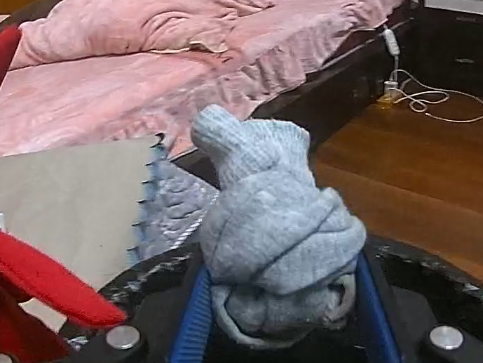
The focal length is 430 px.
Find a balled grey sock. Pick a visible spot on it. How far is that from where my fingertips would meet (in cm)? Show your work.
Where the fingertips would meet: at (288, 272), depth ≈ 12.9 cm
Balled grey sock: at (275, 225), depth ≈ 9.8 cm
Forward = object depth - fingertip depth = 9.8 - 12.9 = -3.1 cm
Right of the fingertips ≈ -0.3 cm
Down from the fingertips ≈ -2.0 cm
Distance = √(forward² + right² + down²) = √((-3.1)² + (-0.3)² + (-2.0)²) = 3.7 cm
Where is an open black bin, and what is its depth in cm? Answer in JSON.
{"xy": [480, 311], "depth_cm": 26.5}
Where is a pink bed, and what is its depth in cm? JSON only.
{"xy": [158, 50], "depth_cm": 113.7}
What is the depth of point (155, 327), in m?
0.082
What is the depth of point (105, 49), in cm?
114.4
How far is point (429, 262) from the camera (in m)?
0.309
